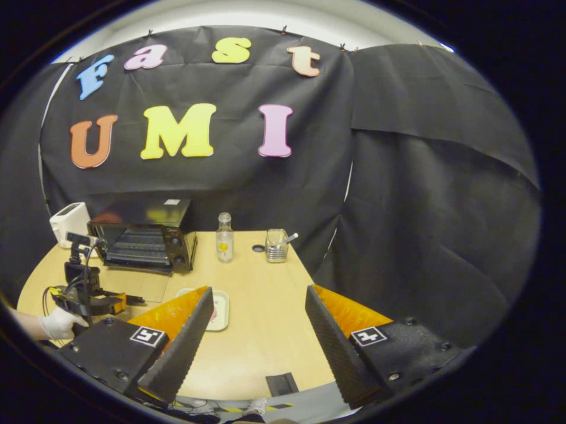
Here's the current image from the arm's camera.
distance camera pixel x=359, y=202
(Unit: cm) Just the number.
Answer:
91.6
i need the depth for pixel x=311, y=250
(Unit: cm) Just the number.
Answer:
111.3
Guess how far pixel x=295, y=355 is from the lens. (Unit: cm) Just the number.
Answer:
30.5
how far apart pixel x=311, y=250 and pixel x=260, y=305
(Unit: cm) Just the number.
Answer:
70.1
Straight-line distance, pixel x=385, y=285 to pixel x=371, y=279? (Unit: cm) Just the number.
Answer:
10.4
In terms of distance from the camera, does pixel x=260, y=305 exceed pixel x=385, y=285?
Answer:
Nope
